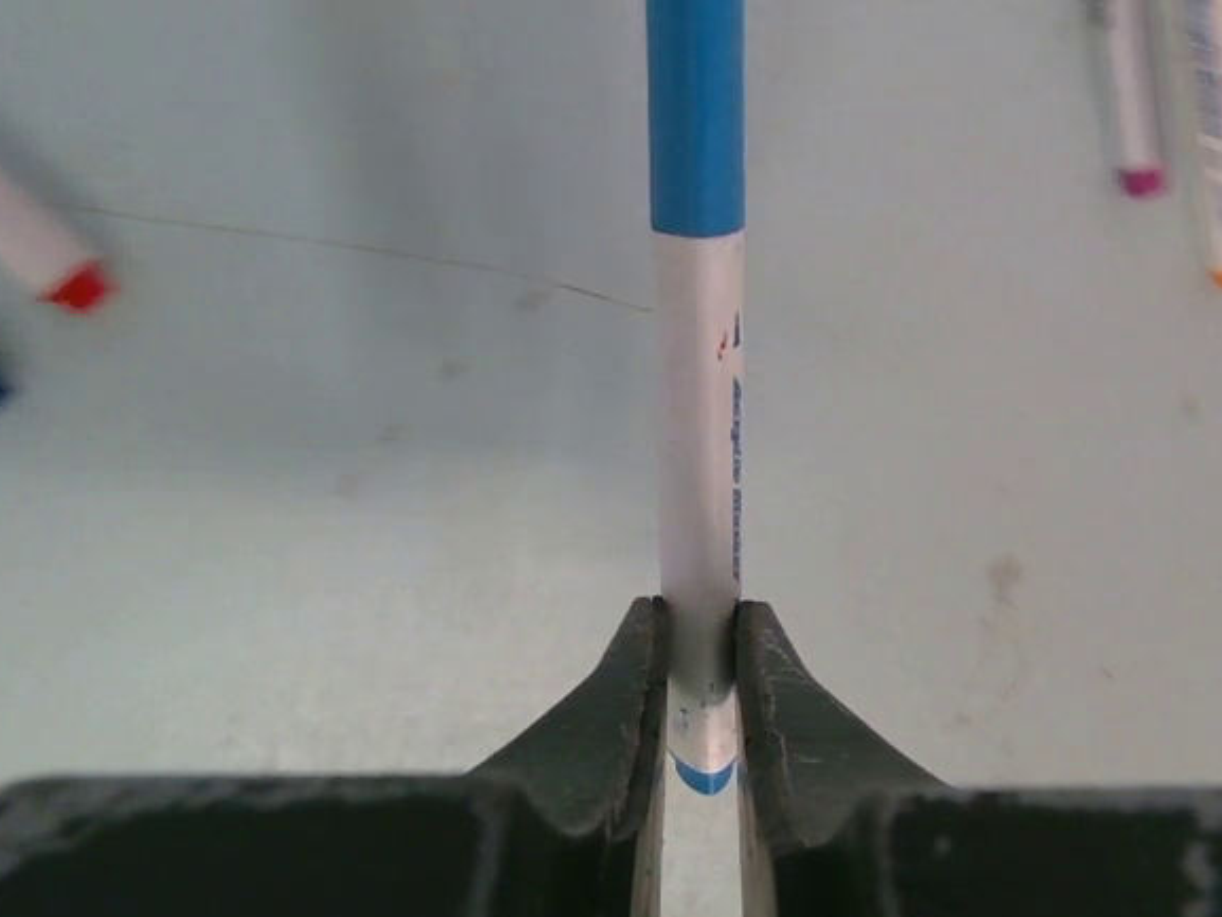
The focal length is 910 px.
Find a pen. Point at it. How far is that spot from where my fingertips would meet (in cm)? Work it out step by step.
Where the fingertips would meet: pixel (705, 619), depth ≈ 14.9 cm
Pen: pixel (704, 577), depth ≈ 13.6 cm
Forward = object depth - fingertip depth = 13.6 - 14.9 = -1.3 cm
Right of the fingertips ≈ 0.0 cm
Down from the fingertips ≈ -0.8 cm
Straight-line distance = √(forward² + right² + down²) = √((-1.3)² + 0.0² + (-0.8)²) = 1.5 cm
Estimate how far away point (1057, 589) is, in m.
0.241
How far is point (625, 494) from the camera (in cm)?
18.2
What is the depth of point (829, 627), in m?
0.213
